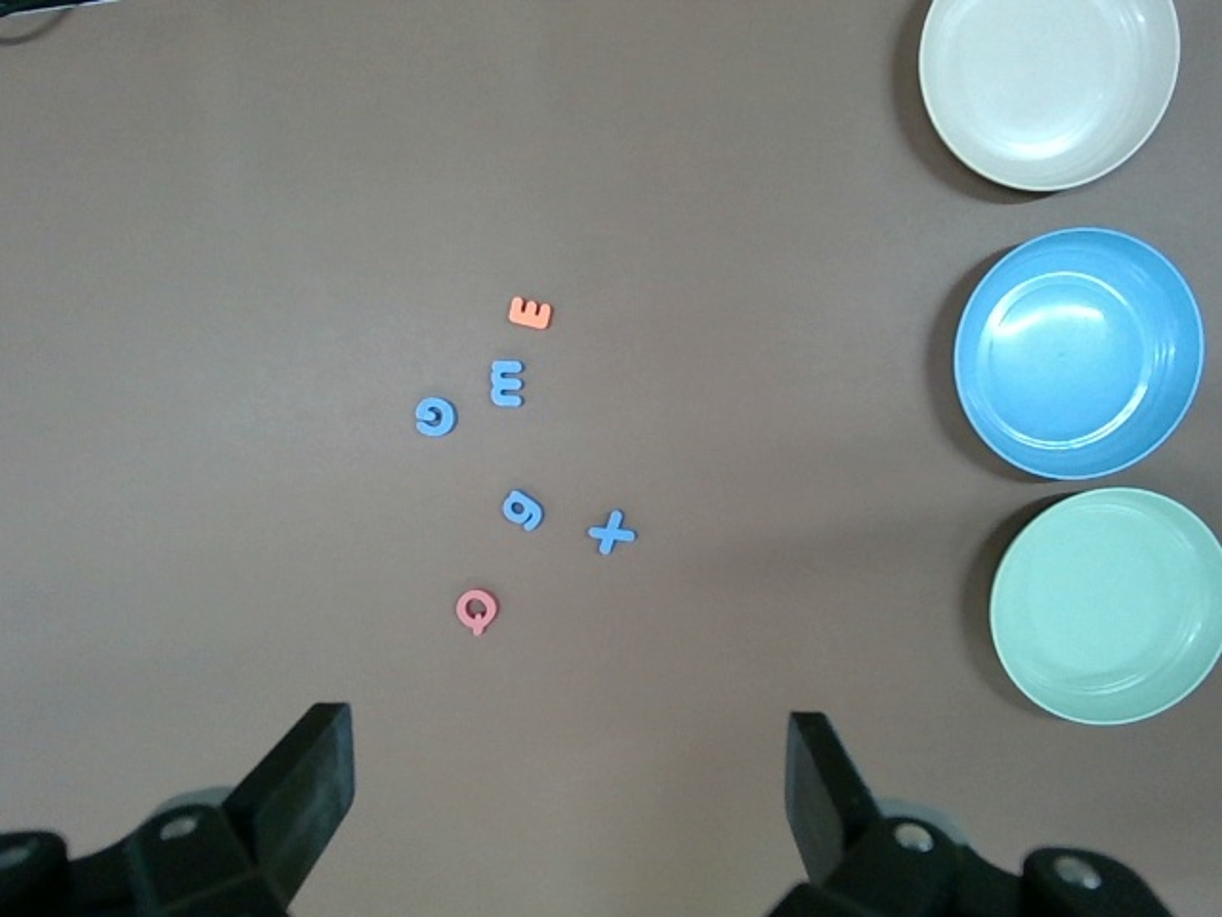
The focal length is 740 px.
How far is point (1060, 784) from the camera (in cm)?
63.8
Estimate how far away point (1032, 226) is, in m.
0.597
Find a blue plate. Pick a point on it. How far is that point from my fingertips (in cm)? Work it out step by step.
Where the fingertips would meet: at (570, 746), depth ~ 16.4 cm
Blue plate: at (1079, 344), depth ~ 60.1 cm
Forward = object depth - fingertip depth = 60.1 - 16.4 = 43.7 cm
Right of the fingertips ~ 38.9 cm
Down from the fingertips ~ -16.2 cm
Straight-line distance = sqrt(forward**2 + right**2 + down**2) = sqrt(43.7**2 + 38.9**2 + (-16.2)**2) = 60.7 cm
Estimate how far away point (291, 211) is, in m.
0.600
